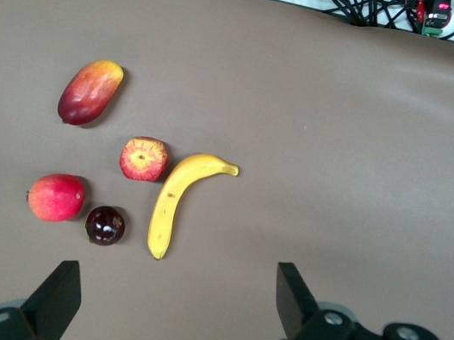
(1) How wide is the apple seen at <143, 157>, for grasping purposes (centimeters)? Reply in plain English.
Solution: The apple seen at <143, 157> measures 6.9 centimeters across.
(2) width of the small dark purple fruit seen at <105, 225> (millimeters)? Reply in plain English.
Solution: The real width of the small dark purple fruit seen at <105, 225> is roughly 58 millimeters.
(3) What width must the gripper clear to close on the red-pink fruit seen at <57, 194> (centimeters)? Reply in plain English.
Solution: The physical width of the red-pink fruit seen at <57, 194> comes out to 8.1 centimeters.
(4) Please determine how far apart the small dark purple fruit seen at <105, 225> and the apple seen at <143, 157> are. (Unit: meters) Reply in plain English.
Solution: The estimated distance from the apple seen at <143, 157> to the small dark purple fruit seen at <105, 225> is 0.118 meters.
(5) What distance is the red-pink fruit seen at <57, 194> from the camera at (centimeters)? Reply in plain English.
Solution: In camera coordinates, the red-pink fruit seen at <57, 194> has a depth of 48.7 centimeters.
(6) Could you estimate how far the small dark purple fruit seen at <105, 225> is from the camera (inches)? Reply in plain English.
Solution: The small dark purple fruit seen at <105, 225> sits 19.7 inches from the camera.
